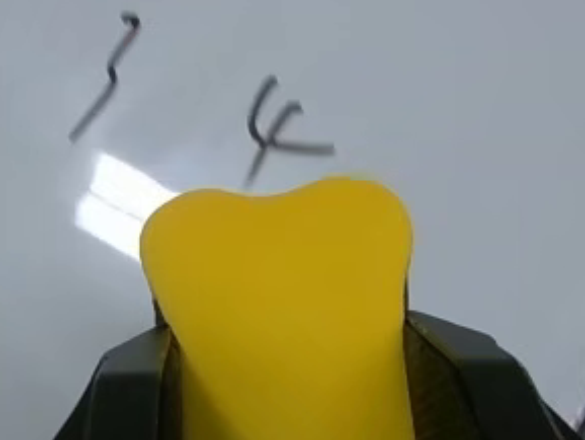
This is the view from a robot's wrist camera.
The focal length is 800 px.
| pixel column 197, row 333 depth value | 9.4 cm. |
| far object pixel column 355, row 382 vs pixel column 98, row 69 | Pixel column 98, row 69. |
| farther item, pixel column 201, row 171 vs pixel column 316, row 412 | Pixel column 201, row 171. |
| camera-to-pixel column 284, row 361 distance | 9.3 cm. |
